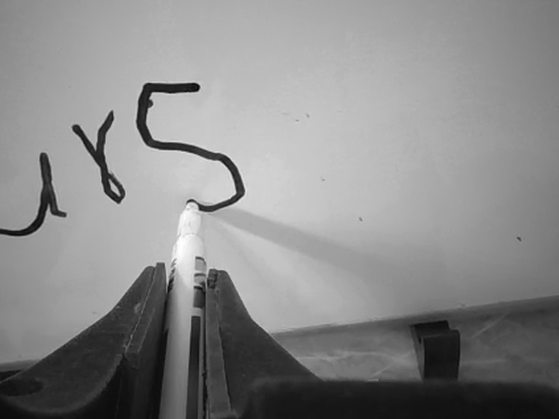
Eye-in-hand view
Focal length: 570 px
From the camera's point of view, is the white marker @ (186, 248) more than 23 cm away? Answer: Nope.
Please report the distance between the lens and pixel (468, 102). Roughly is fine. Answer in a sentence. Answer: Pixel (468, 102) has a depth from the camera of 17 cm.
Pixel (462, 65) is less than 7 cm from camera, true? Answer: Nope.
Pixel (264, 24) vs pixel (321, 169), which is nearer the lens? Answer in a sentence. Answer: Measured from the camera, the closer of pixel (264, 24) and pixel (321, 169) is pixel (264, 24).
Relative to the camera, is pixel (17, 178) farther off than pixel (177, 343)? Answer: Yep.
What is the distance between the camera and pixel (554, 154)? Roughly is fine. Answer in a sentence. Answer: The camera sees pixel (554, 154) at a depth of 18 cm.
